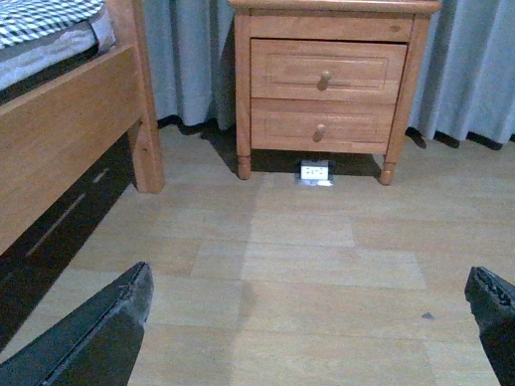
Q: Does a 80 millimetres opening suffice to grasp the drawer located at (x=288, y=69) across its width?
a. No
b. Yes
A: a.
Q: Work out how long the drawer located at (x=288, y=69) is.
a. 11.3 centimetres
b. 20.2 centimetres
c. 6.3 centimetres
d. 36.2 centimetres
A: d.
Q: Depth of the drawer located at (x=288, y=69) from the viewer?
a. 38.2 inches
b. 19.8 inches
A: a.
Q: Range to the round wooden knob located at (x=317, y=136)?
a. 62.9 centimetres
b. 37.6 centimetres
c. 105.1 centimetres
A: c.
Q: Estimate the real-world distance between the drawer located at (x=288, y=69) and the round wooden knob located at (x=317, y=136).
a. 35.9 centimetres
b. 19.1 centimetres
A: b.
